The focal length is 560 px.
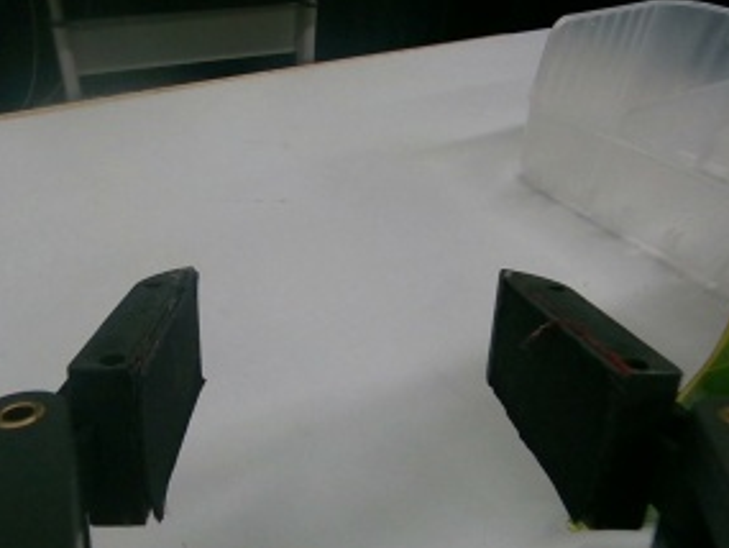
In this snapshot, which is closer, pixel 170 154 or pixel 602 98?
pixel 170 154

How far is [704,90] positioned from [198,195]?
298mm

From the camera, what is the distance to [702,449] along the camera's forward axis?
6.9cm

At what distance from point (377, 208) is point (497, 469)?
0.17 metres

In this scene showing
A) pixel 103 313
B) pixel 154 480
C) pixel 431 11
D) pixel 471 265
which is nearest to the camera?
pixel 154 480

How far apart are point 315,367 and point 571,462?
152 millimetres

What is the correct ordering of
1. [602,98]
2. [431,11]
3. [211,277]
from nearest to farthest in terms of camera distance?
[211,277], [602,98], [431,11]

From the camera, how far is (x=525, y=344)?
0.321 ft

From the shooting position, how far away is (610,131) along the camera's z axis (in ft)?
1.01

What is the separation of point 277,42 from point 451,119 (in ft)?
4.75

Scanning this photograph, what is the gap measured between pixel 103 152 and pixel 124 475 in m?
0.32

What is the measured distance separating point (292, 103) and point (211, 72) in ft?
4.56

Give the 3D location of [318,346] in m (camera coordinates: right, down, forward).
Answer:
(-0.020, 0.031, 0.236)

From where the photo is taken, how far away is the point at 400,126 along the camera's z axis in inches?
16.18

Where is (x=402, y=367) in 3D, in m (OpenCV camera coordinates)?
(0.015, 0.039, 0.233)

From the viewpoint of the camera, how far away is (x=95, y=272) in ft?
0.83

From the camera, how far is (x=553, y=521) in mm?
190

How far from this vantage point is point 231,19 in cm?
159.8

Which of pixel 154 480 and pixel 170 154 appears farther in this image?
pixel 170 154

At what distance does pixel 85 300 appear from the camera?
0.785 ft

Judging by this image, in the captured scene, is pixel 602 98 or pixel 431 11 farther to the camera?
pixel 431 11

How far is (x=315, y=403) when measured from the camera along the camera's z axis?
21.3 cm

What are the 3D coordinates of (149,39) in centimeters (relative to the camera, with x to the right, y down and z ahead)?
(-61.2, -66.8, 151.9)
